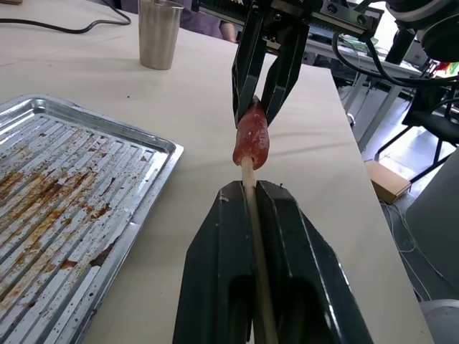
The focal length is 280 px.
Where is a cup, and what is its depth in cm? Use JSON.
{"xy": [158, 14], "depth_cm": 35.8}
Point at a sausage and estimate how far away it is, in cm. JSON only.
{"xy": [252, 137], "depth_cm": 12.6}
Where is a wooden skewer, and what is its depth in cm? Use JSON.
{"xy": [263, 304], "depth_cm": 6.5}
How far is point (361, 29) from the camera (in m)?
0.156
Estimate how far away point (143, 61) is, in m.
0.406
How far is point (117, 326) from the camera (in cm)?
12.3
